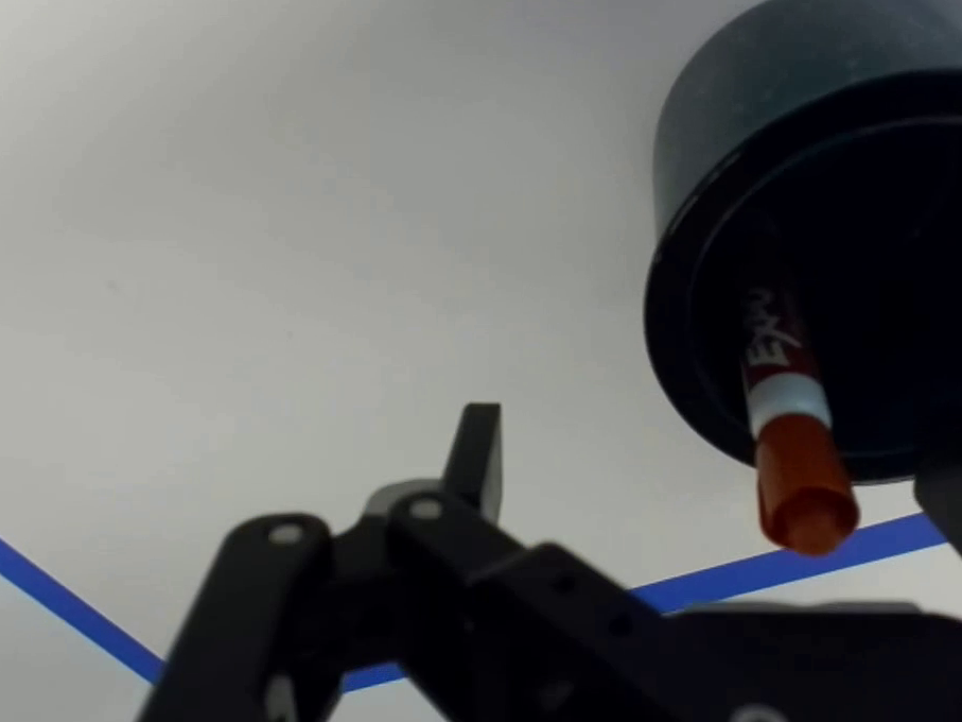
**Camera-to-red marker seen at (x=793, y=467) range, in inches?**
5.9 inches

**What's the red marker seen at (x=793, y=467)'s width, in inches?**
0.7 inches

